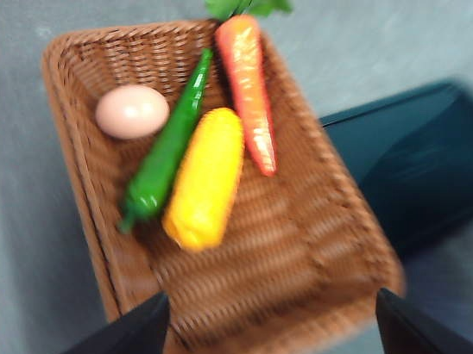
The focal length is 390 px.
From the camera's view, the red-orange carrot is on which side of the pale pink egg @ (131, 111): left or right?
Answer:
right
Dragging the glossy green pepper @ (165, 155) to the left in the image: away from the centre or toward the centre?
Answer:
away from the centre
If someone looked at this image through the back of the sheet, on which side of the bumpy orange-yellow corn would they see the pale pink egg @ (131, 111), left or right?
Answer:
right
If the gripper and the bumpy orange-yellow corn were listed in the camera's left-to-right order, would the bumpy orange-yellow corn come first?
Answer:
yes
